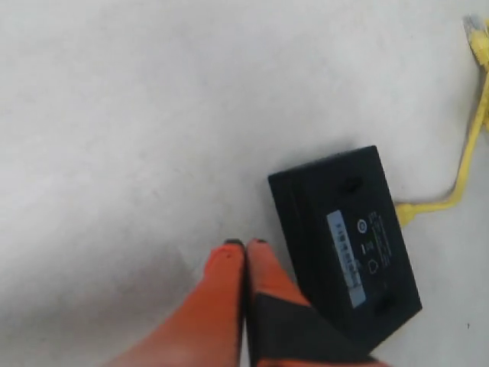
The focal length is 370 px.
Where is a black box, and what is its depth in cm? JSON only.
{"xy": [338, 219], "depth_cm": 16.2}
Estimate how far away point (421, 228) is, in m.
0.235
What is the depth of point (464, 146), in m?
0.284
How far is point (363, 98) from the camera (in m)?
0.221
